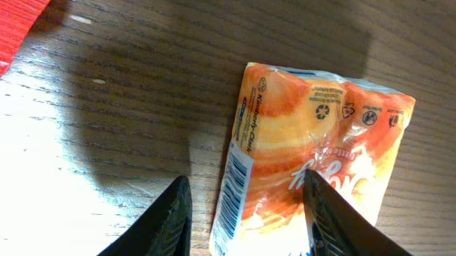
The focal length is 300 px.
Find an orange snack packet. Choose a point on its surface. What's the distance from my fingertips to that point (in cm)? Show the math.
Where the fingertips would meet: at (239, 199), depth ≈ 9.5 cm
Orange snack packet: at (322, 122), depth ≈ 8.9 cm
Forward = object depth − fingertip depth = 8.9 − 9.5 = -0.6 cm
Right of the fingertips ≈ 2.5 cm
Down from the fingertips ≈ -2.5 cm
Total distance = √(forward² + right² + down²) = √((-0.6)² + 2.5² + (-2.5)²) = 3.6 cm
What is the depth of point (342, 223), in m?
0.063
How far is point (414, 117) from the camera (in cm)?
14.0
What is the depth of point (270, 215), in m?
0.092
